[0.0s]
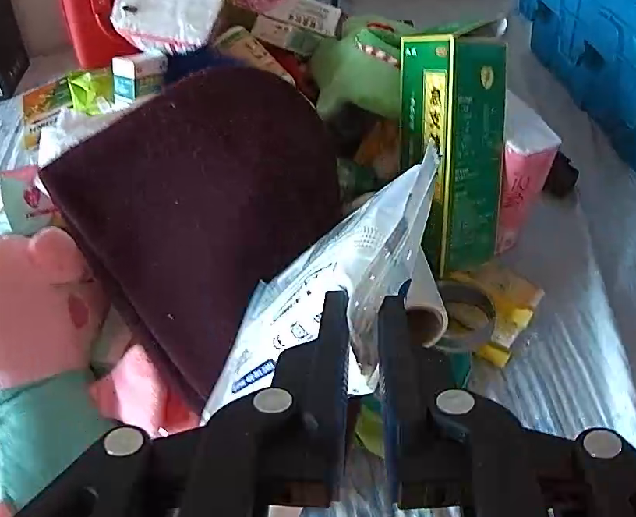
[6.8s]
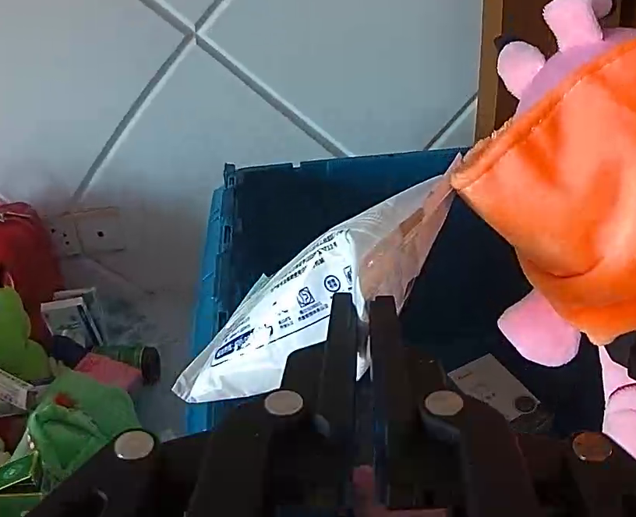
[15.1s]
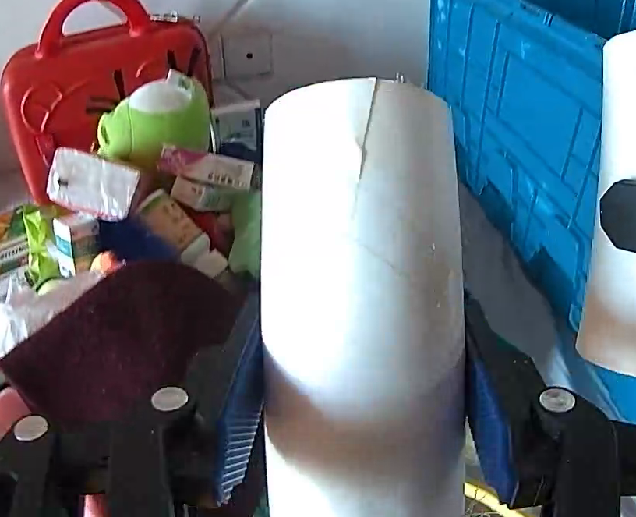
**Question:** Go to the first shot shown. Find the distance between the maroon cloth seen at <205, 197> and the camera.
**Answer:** Somewhere near 0.230 m.

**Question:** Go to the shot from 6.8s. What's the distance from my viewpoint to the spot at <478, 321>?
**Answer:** Depth: 0.591 m.

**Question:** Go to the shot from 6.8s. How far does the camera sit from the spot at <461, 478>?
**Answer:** About 0.067 m.

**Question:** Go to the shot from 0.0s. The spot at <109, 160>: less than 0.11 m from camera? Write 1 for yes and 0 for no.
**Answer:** 0

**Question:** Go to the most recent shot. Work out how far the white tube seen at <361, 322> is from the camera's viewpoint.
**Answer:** Approximately 0.099 m.

